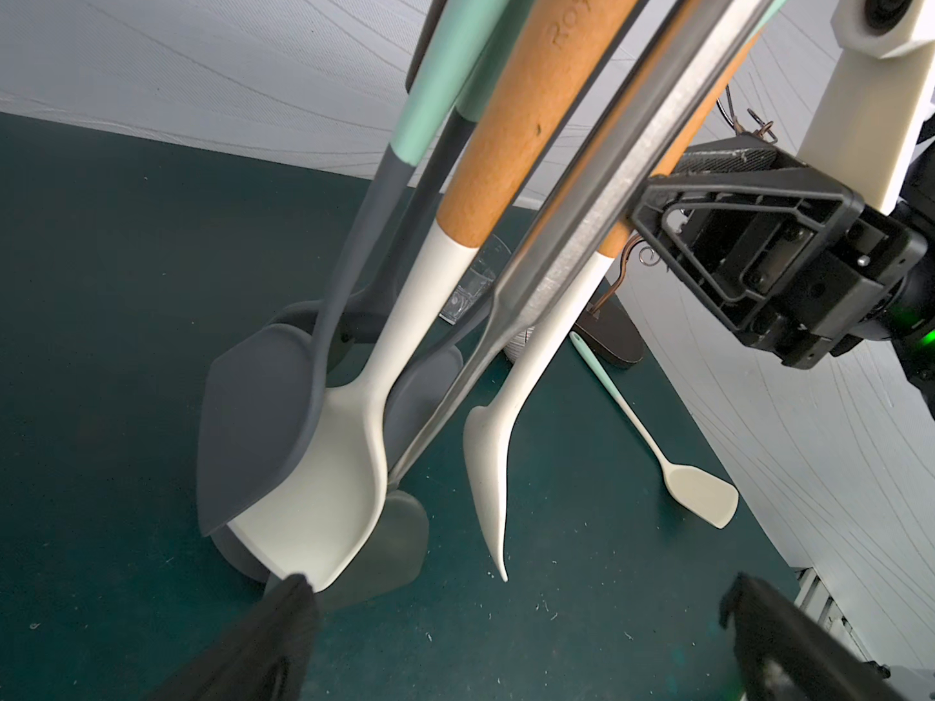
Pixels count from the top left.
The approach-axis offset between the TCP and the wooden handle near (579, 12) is 2.2 inches.
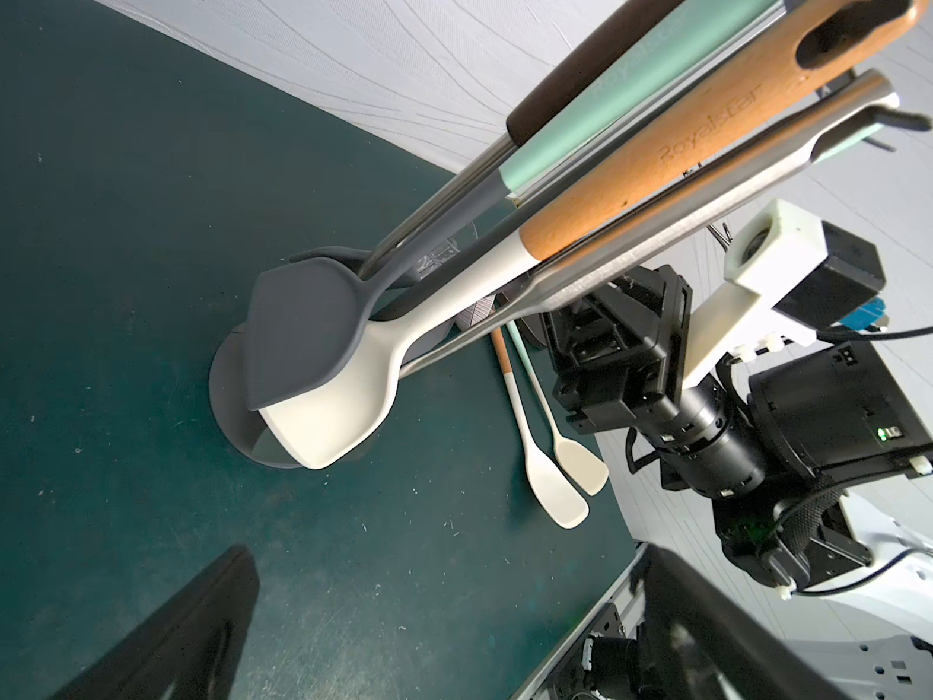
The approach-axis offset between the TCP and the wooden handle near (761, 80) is 3.0 inches.
